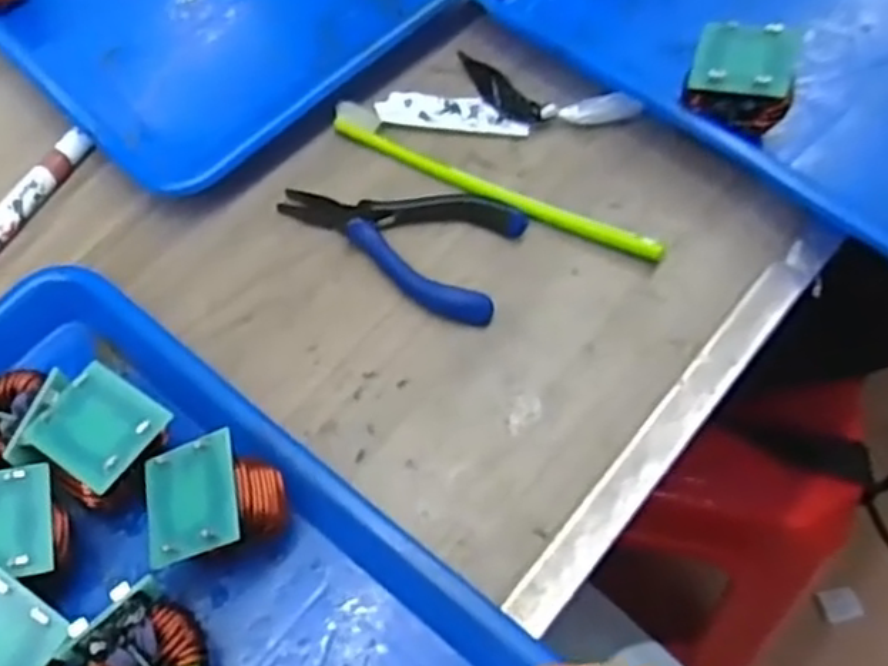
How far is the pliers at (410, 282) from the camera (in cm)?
46.6
